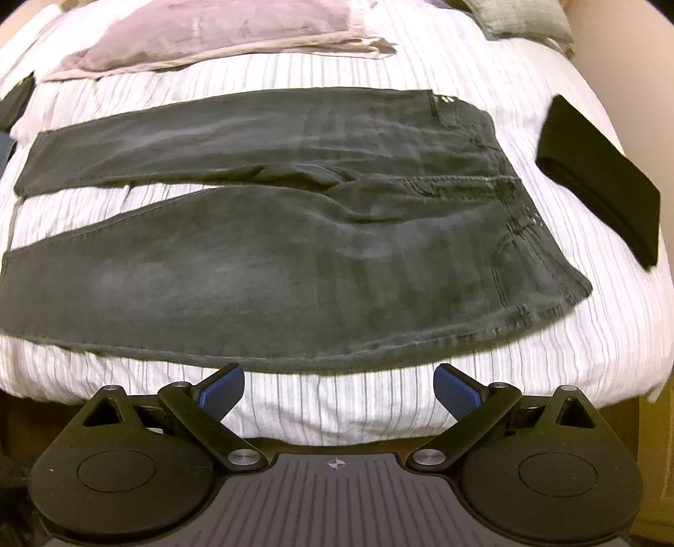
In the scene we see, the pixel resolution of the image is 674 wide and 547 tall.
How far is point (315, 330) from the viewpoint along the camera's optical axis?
312 mm

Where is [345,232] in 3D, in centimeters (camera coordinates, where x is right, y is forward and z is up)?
(1.8, 32.8, 5.9)

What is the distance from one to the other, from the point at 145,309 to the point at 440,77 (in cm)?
62.1

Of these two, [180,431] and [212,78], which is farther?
[212,78]

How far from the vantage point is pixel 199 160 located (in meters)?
0.38

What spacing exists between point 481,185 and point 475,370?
0.24 meters

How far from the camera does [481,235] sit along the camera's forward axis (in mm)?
344

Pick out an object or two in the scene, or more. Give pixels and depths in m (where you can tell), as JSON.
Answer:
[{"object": "grey cushion", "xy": [518, 16]}, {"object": "folded black garment", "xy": [597, 180]}, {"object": "bed cover", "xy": [337, 412], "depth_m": 0.300}]

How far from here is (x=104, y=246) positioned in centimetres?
33.8

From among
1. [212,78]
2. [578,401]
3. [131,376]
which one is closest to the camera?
[578,401]

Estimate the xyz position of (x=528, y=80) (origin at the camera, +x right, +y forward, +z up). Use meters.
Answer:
(0.453, 0.485, 0.473)

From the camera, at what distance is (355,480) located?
0.167ft

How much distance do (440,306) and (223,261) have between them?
239 millimetres

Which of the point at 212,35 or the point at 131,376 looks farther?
the point at 212,35

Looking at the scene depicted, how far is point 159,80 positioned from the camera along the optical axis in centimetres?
44.9

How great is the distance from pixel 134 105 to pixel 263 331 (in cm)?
50.0

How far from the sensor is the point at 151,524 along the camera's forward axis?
34 mm

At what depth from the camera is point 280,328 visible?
313 millimetres
